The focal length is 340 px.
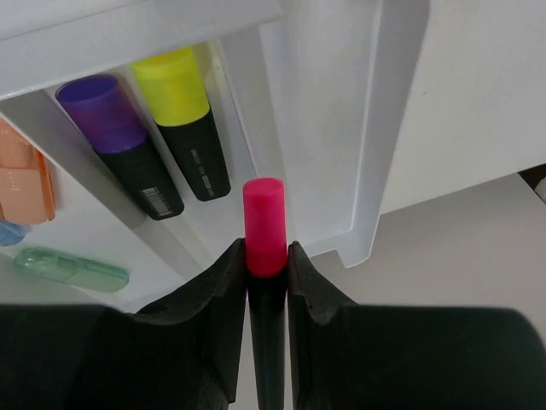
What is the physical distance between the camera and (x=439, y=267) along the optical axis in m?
0.37

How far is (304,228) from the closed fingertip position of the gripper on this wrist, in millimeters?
168

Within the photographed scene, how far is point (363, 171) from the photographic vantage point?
0.833 ft

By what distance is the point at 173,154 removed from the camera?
176 millimetres

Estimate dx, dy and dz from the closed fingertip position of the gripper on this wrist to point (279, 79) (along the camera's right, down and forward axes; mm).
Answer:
(5, -82, 23)

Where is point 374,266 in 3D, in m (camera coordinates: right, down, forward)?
(0.105, 0.072, 0.375)

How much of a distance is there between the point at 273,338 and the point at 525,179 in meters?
0.42

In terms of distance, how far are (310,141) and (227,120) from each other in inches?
2.33

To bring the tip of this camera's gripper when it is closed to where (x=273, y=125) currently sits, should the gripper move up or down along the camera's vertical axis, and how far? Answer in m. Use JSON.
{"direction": "up", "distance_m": 0.064}

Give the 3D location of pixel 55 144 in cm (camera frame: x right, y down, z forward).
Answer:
(-9.4, -2.4, 13.8)

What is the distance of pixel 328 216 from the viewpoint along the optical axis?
308mm

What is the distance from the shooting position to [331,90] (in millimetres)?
187

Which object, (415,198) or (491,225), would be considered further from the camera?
(491,225)

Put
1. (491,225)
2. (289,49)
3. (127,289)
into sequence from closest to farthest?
(289,49)
(127,289)
(491,225)

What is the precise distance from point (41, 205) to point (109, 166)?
0.05m

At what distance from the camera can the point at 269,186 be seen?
0.388 ft

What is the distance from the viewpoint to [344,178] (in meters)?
0.26

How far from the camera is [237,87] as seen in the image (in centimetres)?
16.6

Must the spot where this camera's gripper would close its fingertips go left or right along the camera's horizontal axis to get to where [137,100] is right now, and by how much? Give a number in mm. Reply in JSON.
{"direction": "left", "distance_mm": 61}

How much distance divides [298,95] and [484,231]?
12.29 inches

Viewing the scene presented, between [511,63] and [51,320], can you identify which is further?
[511,63]

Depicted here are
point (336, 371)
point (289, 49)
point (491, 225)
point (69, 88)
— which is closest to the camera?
point (336, 371)

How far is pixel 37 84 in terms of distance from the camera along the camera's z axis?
106mm

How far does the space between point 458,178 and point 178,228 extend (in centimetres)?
26.0

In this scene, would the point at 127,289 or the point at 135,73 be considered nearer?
the point at 135,73

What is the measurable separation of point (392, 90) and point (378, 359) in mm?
164

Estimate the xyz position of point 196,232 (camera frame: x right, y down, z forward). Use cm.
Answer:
(-6.7, 2.4, 26.8)
